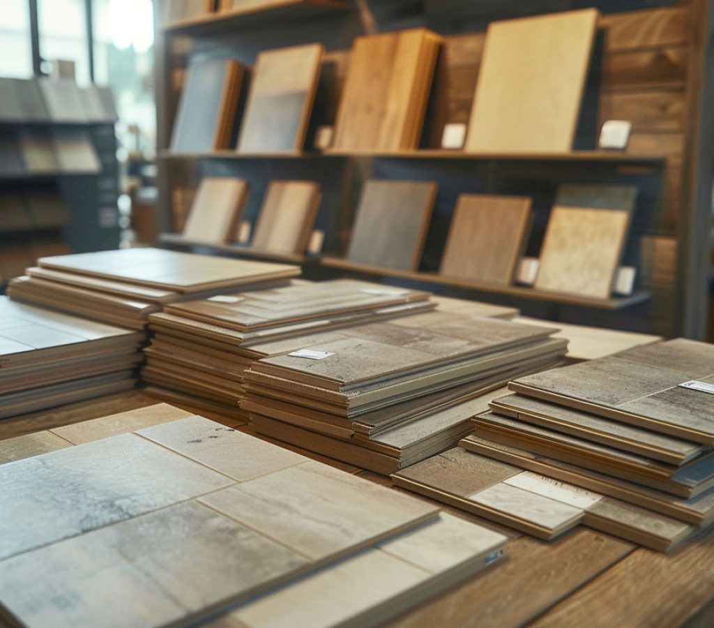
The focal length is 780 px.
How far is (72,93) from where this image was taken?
5633 mm

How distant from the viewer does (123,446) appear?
125 centimetres

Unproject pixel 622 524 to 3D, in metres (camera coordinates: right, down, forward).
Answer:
(0.37, 0.29, 1.08)

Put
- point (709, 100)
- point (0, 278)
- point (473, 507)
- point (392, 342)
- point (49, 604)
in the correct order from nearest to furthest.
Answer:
point (49, 604) → point (473, 507) → point (392, 342) → point (709, 100) → point (0, 278)

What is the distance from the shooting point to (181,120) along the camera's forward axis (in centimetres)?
470

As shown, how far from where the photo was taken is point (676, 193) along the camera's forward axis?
2865 millimetres

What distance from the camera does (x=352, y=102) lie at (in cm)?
373

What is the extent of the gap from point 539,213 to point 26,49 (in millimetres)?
4922

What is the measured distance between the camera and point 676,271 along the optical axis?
9.37ft

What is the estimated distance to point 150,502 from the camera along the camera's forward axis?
3.38 ft

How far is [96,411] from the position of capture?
1.61m

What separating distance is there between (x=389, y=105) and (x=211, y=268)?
1.73 m

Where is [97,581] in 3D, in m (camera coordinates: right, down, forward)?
(-0.28, 0.29, 0.83)

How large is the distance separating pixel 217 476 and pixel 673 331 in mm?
2281

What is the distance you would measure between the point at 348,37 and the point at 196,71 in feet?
3.81

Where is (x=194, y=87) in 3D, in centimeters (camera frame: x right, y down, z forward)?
(-98, -136, 467)

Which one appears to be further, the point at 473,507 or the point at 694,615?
the point at 473,507

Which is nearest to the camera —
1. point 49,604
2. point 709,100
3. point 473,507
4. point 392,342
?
point 49,604

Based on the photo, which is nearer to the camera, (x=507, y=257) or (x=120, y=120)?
(x=507, y=257)

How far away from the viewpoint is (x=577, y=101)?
2.89 metres

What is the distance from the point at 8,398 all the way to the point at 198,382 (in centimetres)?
38

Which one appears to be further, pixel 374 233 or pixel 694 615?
pixel 374 233

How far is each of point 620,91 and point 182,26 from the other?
277cm
